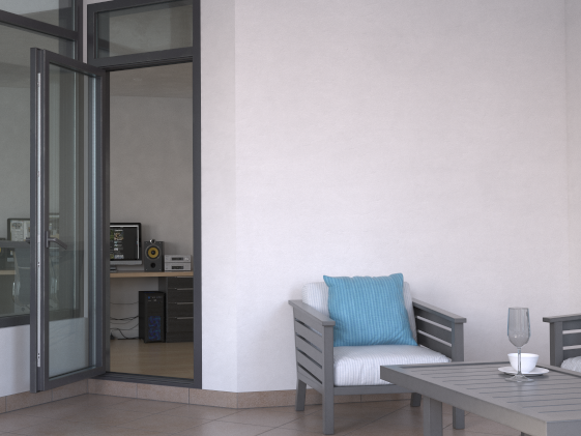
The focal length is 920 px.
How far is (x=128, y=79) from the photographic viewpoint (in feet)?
29.7

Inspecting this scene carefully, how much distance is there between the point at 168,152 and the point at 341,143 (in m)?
4.86

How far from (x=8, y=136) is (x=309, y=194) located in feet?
6.14

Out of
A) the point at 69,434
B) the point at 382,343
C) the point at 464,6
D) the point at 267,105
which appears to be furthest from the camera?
the point at 464,6

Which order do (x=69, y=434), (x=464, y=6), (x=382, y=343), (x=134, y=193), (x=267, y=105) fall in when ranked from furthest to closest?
(x=134, y=193), (x=464, y=6), (x=267, y=105), (x=382, y=343), (x=69, y=434)

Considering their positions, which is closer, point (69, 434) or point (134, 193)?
point (69, 434)

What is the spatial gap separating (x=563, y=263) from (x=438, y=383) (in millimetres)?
2960

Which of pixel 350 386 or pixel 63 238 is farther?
pixel 63 238

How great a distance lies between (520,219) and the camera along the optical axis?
20.1 ft

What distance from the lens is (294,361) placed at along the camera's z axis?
5.64 meters

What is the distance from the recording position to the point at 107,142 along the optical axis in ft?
20.3

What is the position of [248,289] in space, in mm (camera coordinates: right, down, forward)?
(-258, 432, 5559)

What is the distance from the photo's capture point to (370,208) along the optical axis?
5.81m

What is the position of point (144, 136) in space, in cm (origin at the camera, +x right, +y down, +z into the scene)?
(-164, -92, 1023)

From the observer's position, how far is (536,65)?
244 inches

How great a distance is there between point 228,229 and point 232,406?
1.07 meters

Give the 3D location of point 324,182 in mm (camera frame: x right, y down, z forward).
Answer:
(210, -219, 5726)

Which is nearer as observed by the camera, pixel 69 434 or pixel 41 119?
pixel 69 434

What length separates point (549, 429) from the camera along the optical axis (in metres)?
2.87

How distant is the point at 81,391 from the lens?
19.7 ft

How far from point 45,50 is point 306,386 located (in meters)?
2.50

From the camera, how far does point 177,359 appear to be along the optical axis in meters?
8.40

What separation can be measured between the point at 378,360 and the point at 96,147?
2.37 metres
